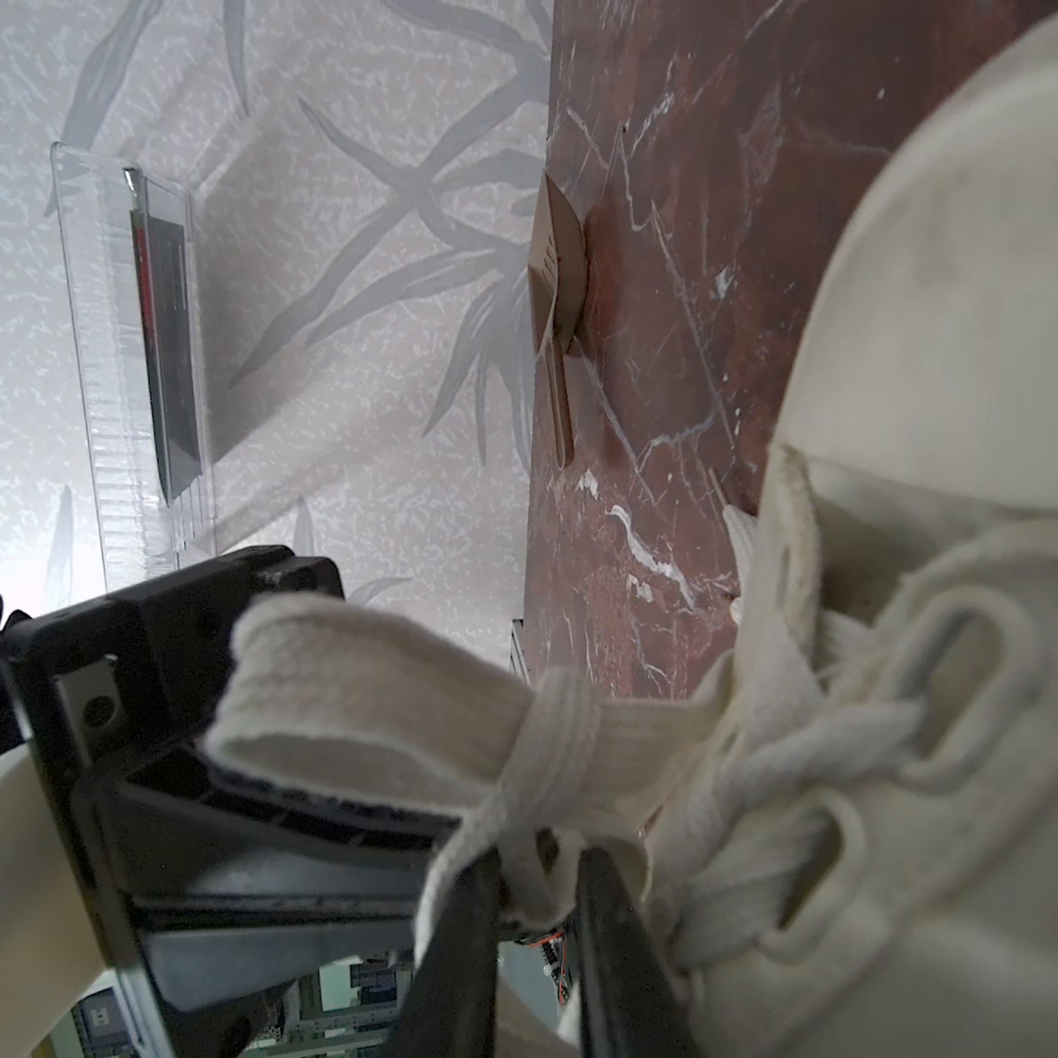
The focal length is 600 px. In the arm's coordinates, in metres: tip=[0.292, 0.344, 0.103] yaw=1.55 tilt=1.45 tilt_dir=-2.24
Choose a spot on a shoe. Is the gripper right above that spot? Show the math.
Shoe: pixel (1018, 791)
Going straight down, the gripper lands at: (533, 873)
Offset right in the picture ≈ 0.048 m
Offset up in the picture ≈ 0.020 m
Picture right, in the arm's axes = (cos(yaw), sin(yaw)) = (cos(1.55), sin(1.55)) = (0.021, 1.000)
Picture up, in the arm's axes = (-sin(yaw), cos(yaw)) = (-1.000, 0.021)
Move = offset right × picture right + offset up × picture up = 0.048 × (0.021, 1.000) + 0.020 × (-1.000, 0.021) = (-0.019, 0.048) m
Target = tip + move = (0.292, 0.344) + (-0.019, 0.048) = (0.273, 0.392) m
Distance to move = √((-0.019)² + 0.048²) = 0.052 m
Lined up (within 0.02 m)? 0.052 ≥ 0.02, so no
